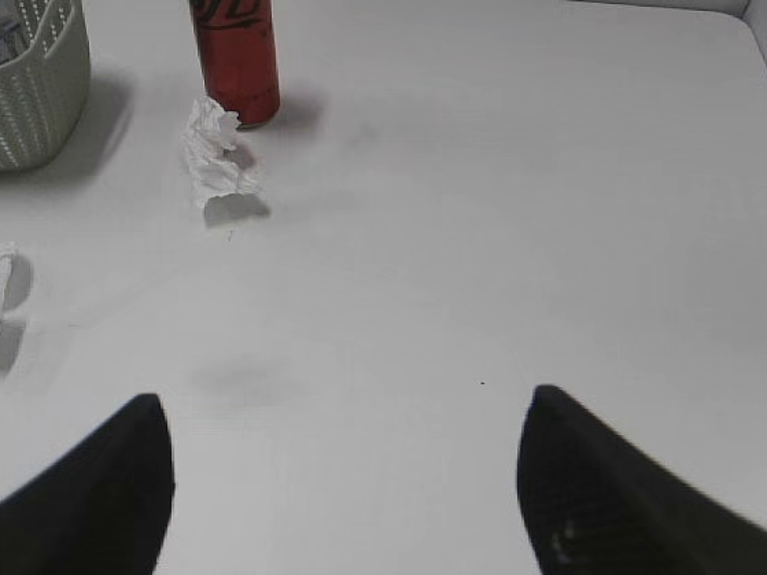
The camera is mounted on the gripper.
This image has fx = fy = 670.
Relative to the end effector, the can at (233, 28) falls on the left.
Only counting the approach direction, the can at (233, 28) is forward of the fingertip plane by 0.393 m.
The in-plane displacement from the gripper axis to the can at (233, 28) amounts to 0.071 m left and 0.054 m up.
